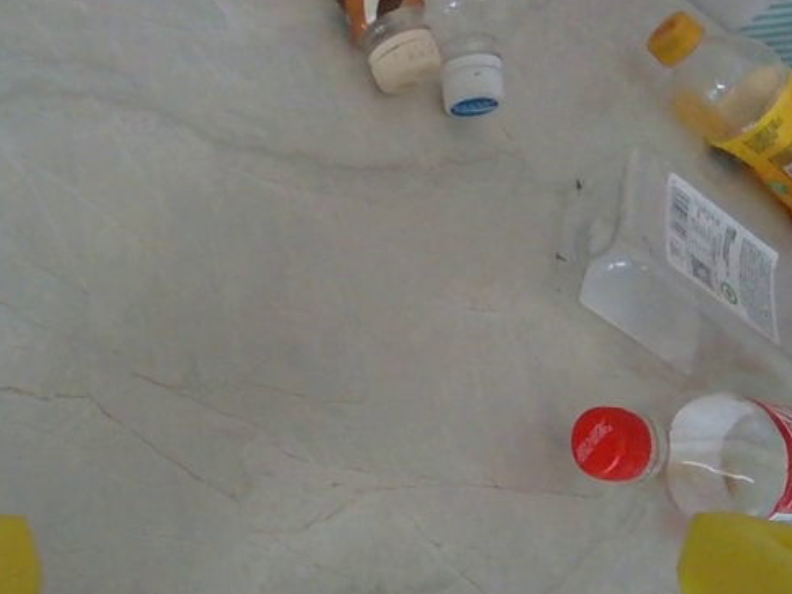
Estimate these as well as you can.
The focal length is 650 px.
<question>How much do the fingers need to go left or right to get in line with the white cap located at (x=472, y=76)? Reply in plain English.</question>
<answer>Probably 5.9cm right.</answer>
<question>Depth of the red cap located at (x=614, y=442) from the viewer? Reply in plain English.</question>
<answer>I'd say 25.5cm.</answer>
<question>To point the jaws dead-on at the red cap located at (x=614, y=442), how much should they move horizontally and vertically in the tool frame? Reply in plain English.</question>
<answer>It's 10.4cm right and 8.8cm down in the gripper's frame.</answer>
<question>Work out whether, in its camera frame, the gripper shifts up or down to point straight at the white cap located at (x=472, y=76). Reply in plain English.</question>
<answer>Direction: up.</answer>
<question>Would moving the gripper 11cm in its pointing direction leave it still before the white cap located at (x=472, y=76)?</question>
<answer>yes</answer>
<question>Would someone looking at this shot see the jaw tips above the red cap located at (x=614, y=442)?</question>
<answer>No.</answer>
